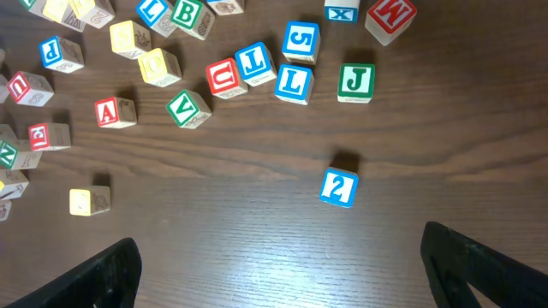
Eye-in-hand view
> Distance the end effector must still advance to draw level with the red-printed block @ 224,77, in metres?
Roughly 0.208 m.
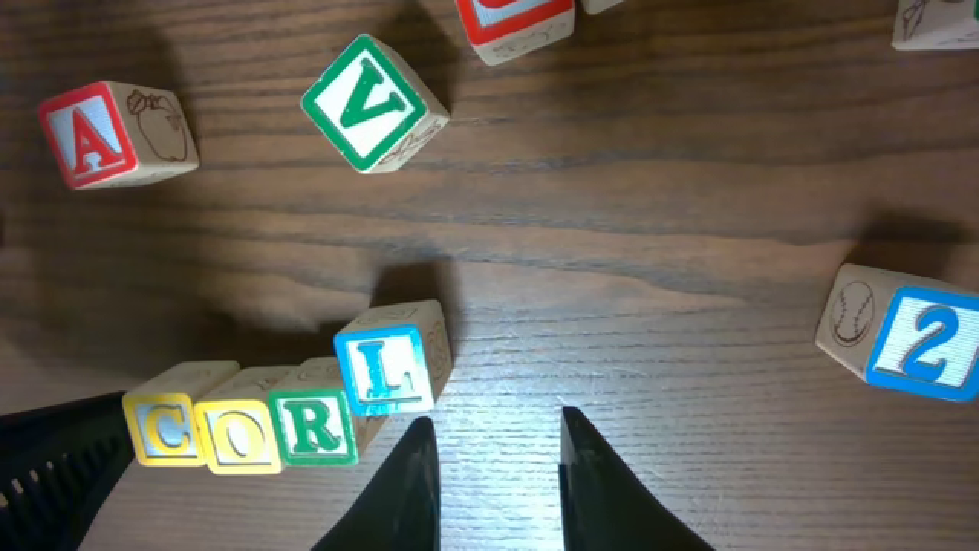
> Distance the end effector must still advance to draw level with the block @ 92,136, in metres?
Roughly 0.093 m.
